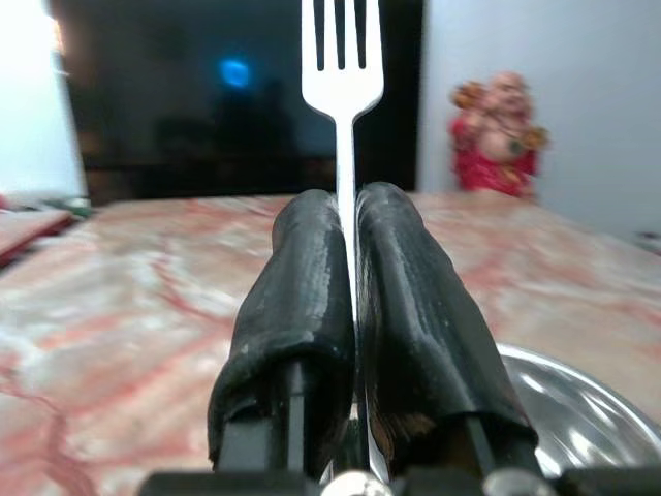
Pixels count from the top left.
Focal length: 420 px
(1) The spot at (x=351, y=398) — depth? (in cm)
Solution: 7.4
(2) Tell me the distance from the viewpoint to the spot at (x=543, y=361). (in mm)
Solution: 254
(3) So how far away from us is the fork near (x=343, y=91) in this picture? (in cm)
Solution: 11.6
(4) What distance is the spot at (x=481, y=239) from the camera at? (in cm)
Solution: 65.1
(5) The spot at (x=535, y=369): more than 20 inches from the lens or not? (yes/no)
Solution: No.
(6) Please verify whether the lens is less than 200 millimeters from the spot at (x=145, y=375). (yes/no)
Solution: No.
